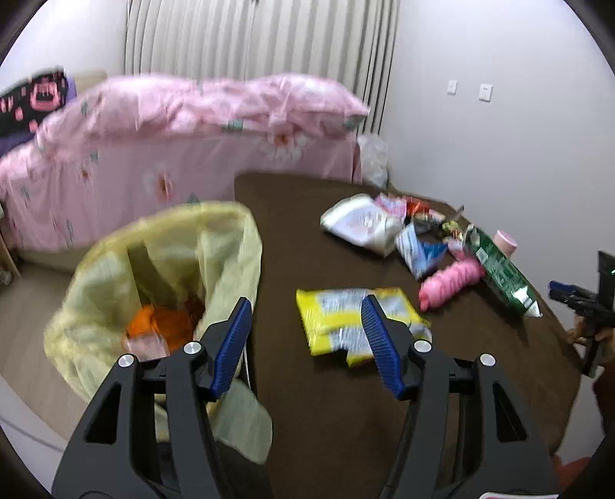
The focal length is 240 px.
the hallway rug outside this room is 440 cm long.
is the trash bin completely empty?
no, there's some orange and white trash inside it.
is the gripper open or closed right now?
it's open
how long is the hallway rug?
the hallway rug is 440 cm long.
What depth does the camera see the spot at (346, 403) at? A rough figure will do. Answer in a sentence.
It's about 5 in away.
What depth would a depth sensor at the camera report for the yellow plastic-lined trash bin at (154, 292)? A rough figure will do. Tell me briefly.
Close to 10 in.
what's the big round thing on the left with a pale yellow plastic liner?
it's a trash bin lined with a plastic bag.
